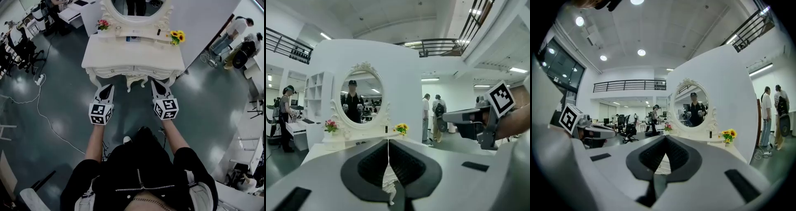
Give the 3D distance separating the spot at pixel (336,86) and the spot at pixel (345,115).
a: 29.2 centimetres
b: 98.1 centimetres
c: 53.5 centimetres
Answer: a
The spot at pixel (350,37) or the spot at pixel (333,34), farther from camera?
a: the spot at pixel (350,37)
b: the spot at pixel (333,34)
Answer: a
What's the distance from my viewpoint to the spot at pixel (345,115)?
a: 67.5 centimetres
b: 41.0 centimetres
Answer: a
Along the viewing direction, how far away is the spot at pixel (336,86)?
a: 31.3 centimetres
b: 62.4 centimetres
Answer: b
Which is further off, the spot at pixel (410,108) or the spot at pixel (391,144)?
a: the spot at pixel (410,108)
b: the spot at pixel (391,144)
Answer: a
How far is the spot at pixel (372,137) from me, looking through this camera?
a: 40.9 centimetres
b: 72.3 centimetres
c: 226.1 centimetres
d: 127.9 centimetres
Answer: b
Report the point-to-point distance between the spot at pixel (391,144) and the spot at pixel (410,108).
a: 167.9 centimetres
b: 107.9 centimetres
Answer: b
